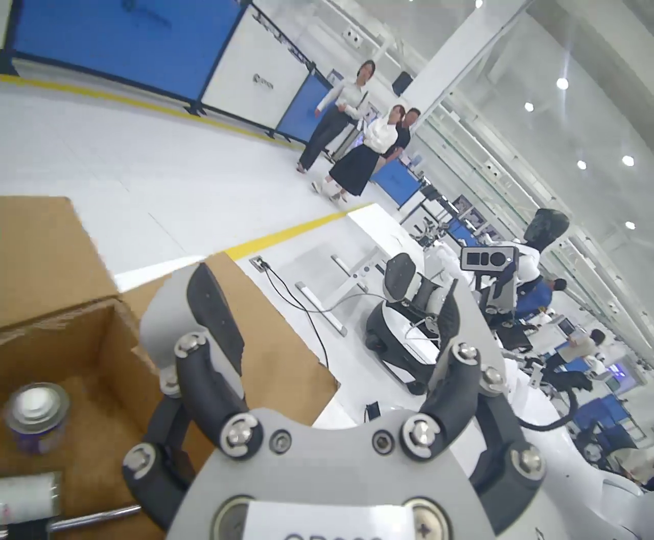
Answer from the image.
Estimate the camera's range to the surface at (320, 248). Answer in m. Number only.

2.38

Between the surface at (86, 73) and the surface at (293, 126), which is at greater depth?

surface at (293, 126)

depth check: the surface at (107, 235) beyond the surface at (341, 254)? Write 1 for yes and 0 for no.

0

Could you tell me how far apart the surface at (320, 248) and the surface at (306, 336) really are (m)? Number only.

1.09

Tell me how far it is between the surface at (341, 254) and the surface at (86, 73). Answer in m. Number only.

2.51

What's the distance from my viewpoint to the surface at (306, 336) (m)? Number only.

1.48

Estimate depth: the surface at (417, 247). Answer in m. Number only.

1.98

